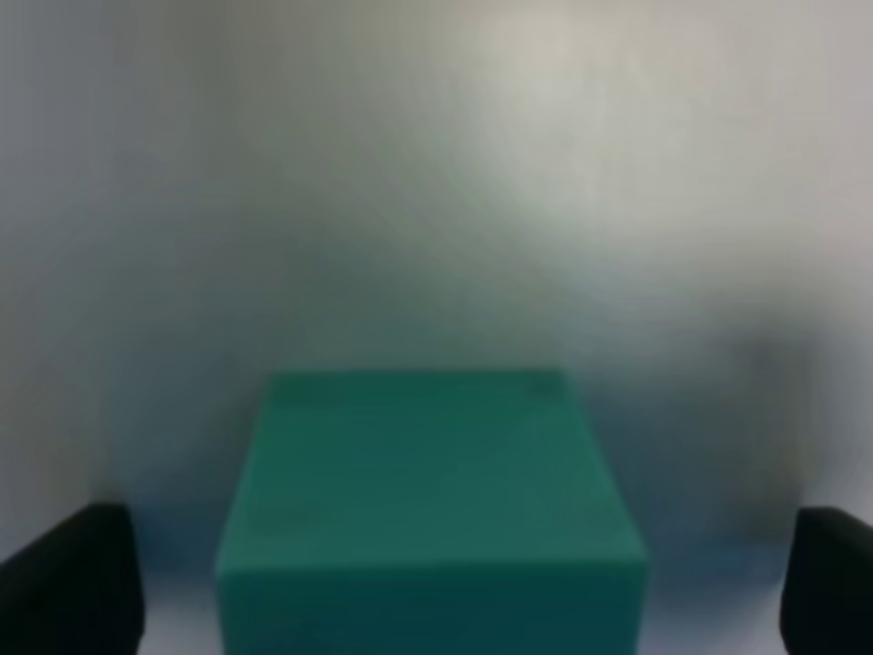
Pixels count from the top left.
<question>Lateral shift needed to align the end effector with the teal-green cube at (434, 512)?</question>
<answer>left: 0.2 in</answer>
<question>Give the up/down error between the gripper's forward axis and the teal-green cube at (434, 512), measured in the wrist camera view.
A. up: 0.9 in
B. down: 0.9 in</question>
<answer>A</answer>
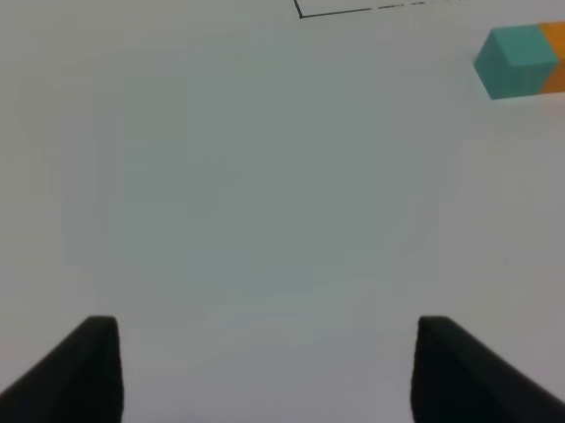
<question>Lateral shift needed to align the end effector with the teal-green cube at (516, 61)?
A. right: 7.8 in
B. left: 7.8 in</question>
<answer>A</answer>
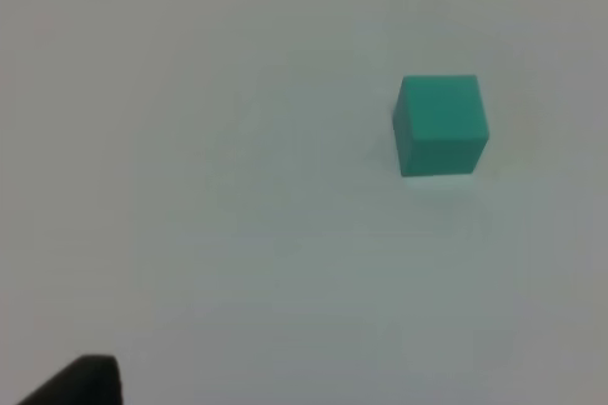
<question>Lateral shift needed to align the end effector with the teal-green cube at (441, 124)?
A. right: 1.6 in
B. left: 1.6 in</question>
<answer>A</answer>
